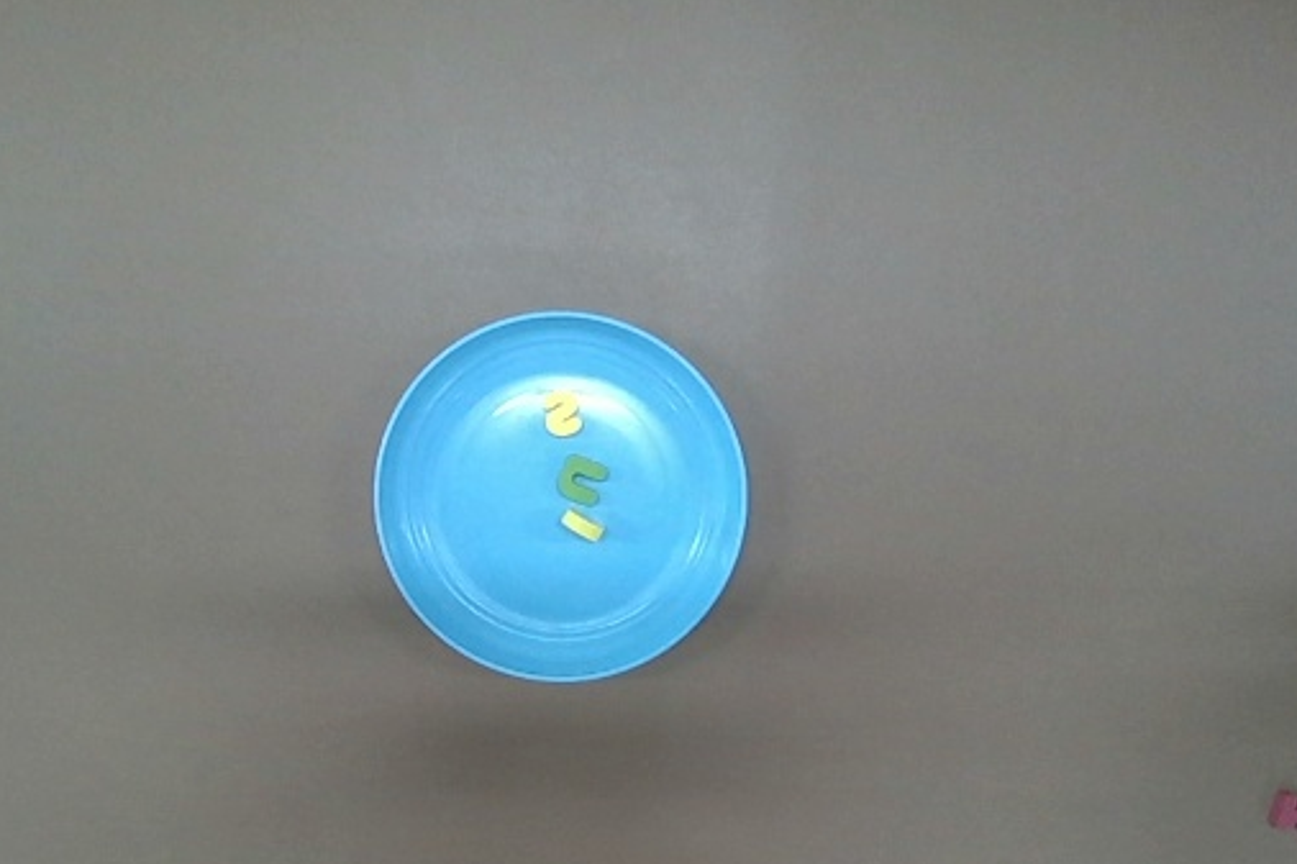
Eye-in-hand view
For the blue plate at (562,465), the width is 20 cm.
